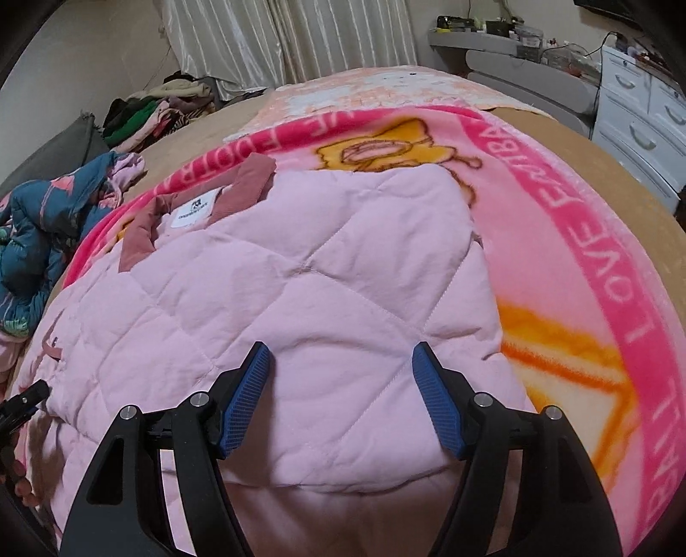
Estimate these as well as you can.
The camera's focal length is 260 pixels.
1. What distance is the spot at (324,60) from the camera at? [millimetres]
I'd estimate 1718 mm.
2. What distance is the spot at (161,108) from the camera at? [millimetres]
I'd estimate 1255 mm.
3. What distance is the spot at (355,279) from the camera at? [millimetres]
I'd estimate 127 mm.
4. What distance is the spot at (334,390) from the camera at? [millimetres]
I'd estimate 99 mm.
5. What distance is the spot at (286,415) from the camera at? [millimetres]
I'd estimate 95 mm.
